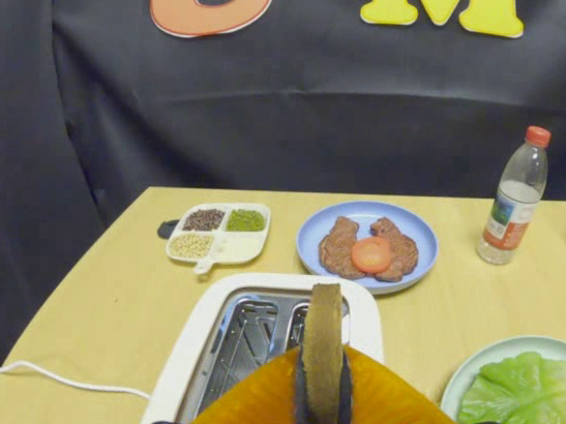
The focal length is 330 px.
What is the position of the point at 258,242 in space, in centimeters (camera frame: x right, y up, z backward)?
(-3.9, -5.4, -51.0)

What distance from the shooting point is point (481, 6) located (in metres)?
0.472

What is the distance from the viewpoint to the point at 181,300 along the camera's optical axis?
1.378 ft

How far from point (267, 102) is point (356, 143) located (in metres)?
0.220

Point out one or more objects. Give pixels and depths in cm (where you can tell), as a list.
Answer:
- blue plate (310, 239): 50.4 cm
- white toaster (197, 342): 17.1 cm
- leafy greens (528, 394): 20.6 cm
- water bottle (515, 198)

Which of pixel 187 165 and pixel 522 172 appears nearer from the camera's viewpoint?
pixel 522 172

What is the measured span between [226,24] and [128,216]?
1.646ft

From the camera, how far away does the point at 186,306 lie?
410 mm

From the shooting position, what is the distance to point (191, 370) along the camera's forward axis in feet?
0.491

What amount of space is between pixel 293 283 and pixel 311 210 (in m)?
0.391

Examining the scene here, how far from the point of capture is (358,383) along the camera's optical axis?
10.2cm

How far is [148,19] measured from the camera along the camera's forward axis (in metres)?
0.593

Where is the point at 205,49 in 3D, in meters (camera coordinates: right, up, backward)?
(-0.182, 0.400, -0.631)

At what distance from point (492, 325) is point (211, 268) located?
39.3cm

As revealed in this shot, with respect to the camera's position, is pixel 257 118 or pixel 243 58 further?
pixel 257 118

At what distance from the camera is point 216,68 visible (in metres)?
0.654

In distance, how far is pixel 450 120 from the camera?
62.9 centimetres

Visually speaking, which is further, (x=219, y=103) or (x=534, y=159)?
(x=219, y=103)
